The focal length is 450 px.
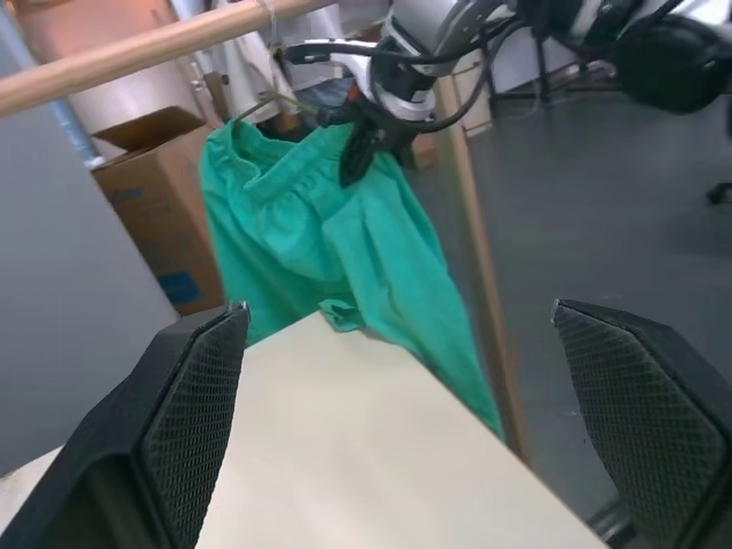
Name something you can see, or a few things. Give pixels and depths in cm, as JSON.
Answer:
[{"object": "wooden rail", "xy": [148, 45], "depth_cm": 37.7}]

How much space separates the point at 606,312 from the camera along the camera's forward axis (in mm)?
88

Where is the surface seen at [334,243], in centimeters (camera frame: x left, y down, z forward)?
(3.1, -3.3, 44.6)

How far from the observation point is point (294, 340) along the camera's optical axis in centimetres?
49.8

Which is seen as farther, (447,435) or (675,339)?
(447,435)

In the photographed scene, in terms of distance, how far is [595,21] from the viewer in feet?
0.963

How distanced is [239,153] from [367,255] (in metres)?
0.191

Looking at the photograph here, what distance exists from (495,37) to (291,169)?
226 mm

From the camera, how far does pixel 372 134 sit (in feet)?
1.299

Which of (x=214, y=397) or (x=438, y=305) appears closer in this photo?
(x=214, y=397)

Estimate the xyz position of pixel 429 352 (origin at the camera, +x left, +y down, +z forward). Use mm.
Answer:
(-62, 74, 443)

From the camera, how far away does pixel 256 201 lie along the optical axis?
0.477 meters

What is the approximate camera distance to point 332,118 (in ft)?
1.354

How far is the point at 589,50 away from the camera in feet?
1.008

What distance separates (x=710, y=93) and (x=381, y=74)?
0.727 ft

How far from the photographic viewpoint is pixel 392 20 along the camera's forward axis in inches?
13.08

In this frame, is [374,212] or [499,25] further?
[374,212]
